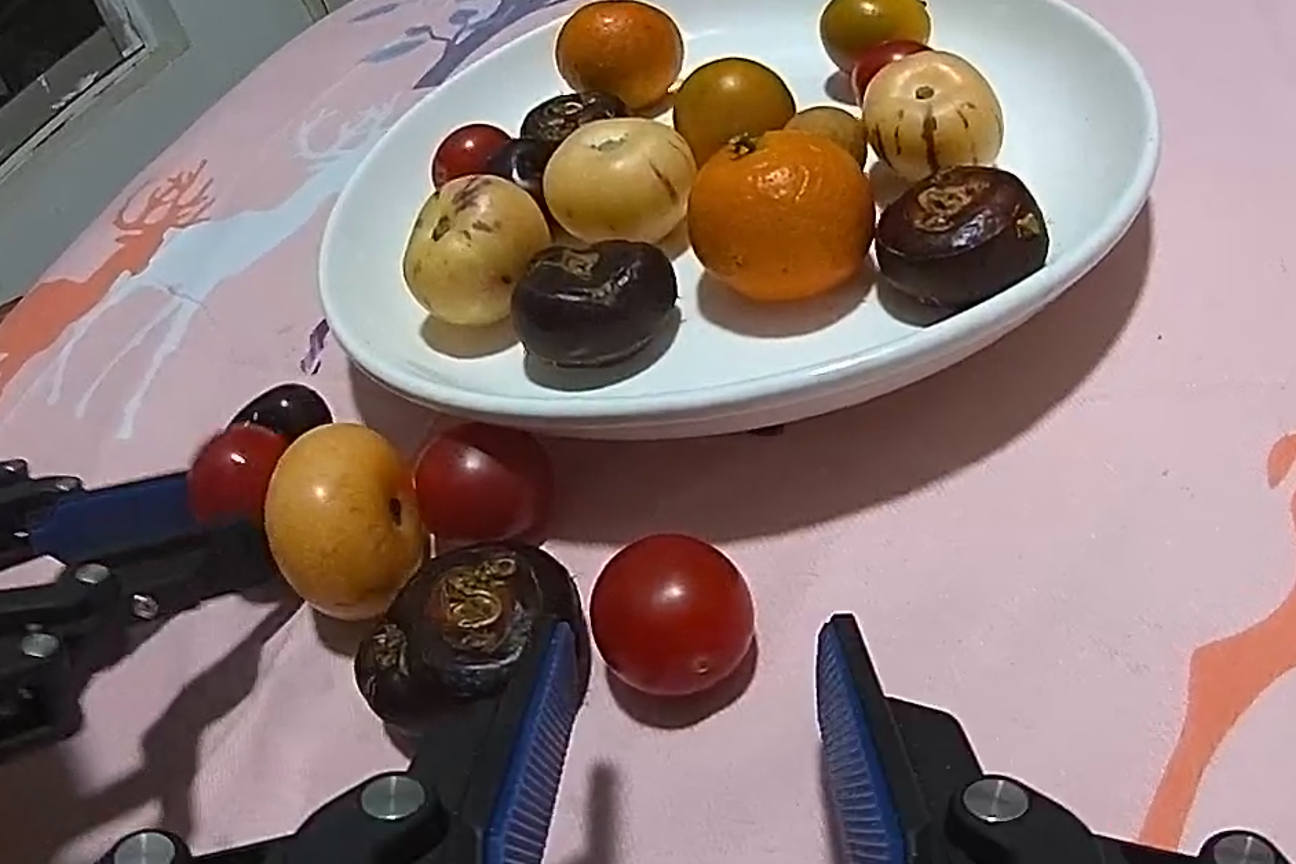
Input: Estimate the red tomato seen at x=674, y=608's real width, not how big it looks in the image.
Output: Approx. 29 millimeters
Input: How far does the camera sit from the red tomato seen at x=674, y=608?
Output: Approx. 144 millimeters
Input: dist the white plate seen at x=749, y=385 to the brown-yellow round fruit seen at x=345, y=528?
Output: Approx. 91 millimeters
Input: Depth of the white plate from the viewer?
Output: Approx. 156 millimeters
